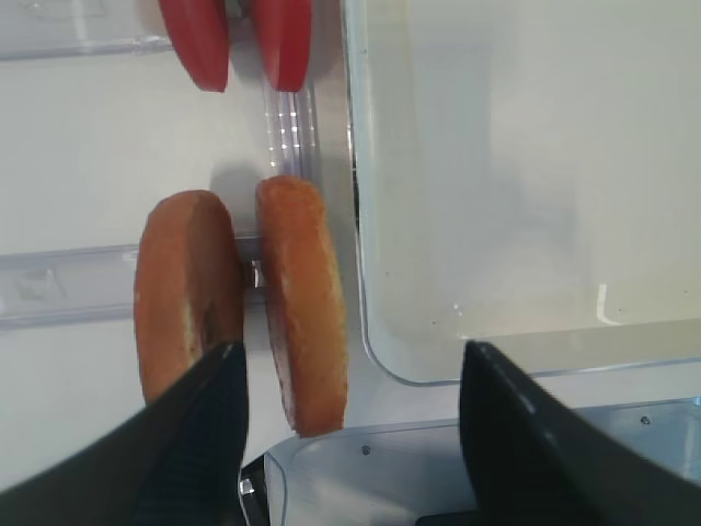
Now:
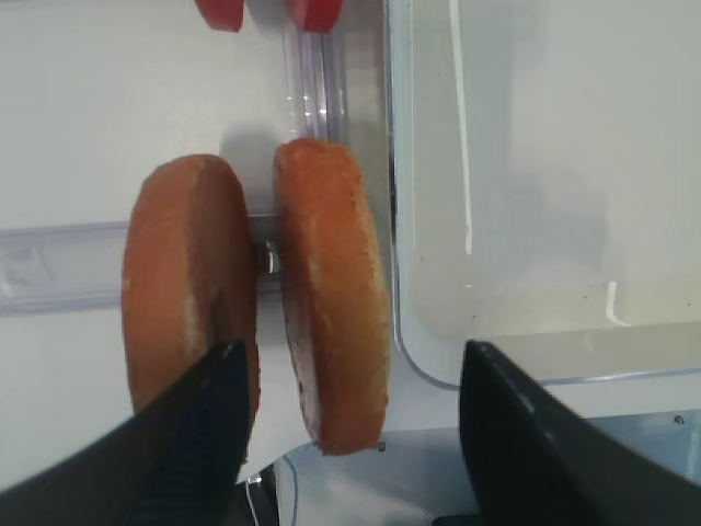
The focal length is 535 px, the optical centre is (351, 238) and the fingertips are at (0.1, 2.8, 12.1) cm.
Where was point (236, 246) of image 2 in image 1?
[225, 265]
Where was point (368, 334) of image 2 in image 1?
[329, 334]
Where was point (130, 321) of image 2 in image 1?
[141, 327]
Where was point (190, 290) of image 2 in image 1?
[187, 302]
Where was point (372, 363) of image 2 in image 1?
[333, 357]
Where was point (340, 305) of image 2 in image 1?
[306, 311]
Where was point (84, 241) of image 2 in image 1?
[94, 262]
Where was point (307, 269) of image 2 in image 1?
[280, 283]
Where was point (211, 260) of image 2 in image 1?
[205, 277]
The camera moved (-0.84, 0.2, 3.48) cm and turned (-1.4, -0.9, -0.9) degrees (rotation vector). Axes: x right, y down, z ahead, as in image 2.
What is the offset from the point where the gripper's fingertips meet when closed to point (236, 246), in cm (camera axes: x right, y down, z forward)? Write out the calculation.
Match in image 1: (225, 265)
Lens distortion: small
Without the rotation = (225, 265) rotated by (1.4, 0.9, 0.9) degrees = (234, 250)
Parallax in y = 250 − 246 = 4 px, too small to triangulate
Depth by eye ≈ 17.1 cm
Right of the camera = (x − centre x) × depth ÷ focal length = (236 − 351) × 17.1 ÷ 535 = -3.7 cm
Down from the camera = (y − centre y) × depth ÷ focal length = (246 − 238) × 17.1 ÷ 535 = 0.3 cm
From the fingertips = (right, down, depth) − fingertips = (-3.7, 0.3, 17.1) − (0.1, 2.8, 12.1) = (-3.8, -2.5, 5.0) cm
Between the fingers? no
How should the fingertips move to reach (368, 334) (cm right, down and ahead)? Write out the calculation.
Match in image 1: (329, 334)
Lens distortion: small
Without the rotation = (329, 334) rotated by (1.4, 0.9, 0.9) degrees = (336, 320)
Parallax in x = 336 − 368 = -32 px
Pixels from centre = 336 − 351 = -15 px
Depth = (focal length × move right − pixels from centre × move ahead) ÷ parallax = (535 × (-0.84) − (-15) × 3.48) ÷ (-32) = (-449.4 − (-52.2)) ÷ (-32) = -397.2 ÷ (-32) = 12.4 cm
Right of the camera = (x − centre x) × depth ÷ focal length = (368 − 351) × 12.4 ÷ 535 = 0.4 cm
Down from the camera = (y − centre y) × depth ÷ focal length = (334 − 238) × 12.4 ÷ 535 = 2.2 cm
From the fingertips = (right, down, depth) − fingertips = (0.4, 2.2, 12.4) − (0.1, 2.8, 12.1) = (0.3, -0.6, 0.3) cm
Between the fingers? yes
